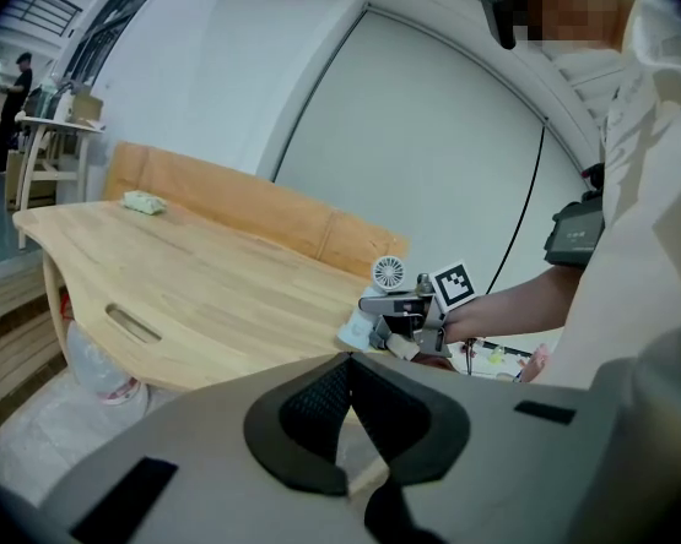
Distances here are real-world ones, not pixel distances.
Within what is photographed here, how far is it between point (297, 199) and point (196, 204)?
0.544m

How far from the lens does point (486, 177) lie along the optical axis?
979 mm

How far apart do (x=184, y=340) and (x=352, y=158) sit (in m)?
1.118

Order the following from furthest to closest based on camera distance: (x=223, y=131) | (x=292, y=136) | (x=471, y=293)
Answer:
1. (x=292, y=136)
2. (x=223, y=131)
3. (x=471, y=293)

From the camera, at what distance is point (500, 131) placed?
2.856 ft

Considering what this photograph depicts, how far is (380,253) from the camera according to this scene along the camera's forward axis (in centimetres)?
92.1

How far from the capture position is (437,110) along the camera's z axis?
34.04 inches

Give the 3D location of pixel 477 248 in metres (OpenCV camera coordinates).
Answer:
(0.973, -0.162, 1.123)

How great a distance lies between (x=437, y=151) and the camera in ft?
3.114

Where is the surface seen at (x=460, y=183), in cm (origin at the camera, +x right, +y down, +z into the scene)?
(78.6, -57.8, 100.3)

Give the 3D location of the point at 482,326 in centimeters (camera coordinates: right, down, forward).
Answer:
(23.0, 9.2, 25.1)

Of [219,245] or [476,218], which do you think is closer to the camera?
[219,245]

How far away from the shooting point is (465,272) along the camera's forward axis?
0.258m

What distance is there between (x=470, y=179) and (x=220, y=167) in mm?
1490

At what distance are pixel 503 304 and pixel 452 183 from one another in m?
1.091

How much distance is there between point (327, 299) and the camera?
1.791 ft

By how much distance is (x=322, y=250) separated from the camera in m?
0.894

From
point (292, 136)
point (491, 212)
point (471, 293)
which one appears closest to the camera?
point (471, 293)

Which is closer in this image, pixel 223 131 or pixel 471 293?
pixel 471 293

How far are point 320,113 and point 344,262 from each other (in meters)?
0.910

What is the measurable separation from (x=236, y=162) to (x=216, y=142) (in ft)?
0.586

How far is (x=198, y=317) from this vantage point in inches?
10.74
